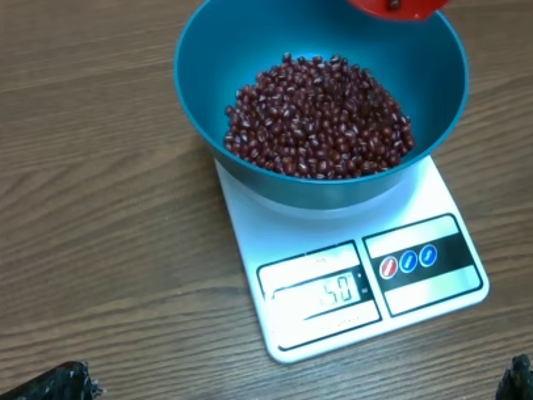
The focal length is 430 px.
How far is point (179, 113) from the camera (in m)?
0.354
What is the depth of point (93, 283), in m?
0.289
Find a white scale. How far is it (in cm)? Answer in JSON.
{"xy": [360, 269], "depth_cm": 27.8}
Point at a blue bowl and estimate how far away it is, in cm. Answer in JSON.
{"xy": [240, 33], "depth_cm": 28.7}
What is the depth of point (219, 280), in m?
0.293
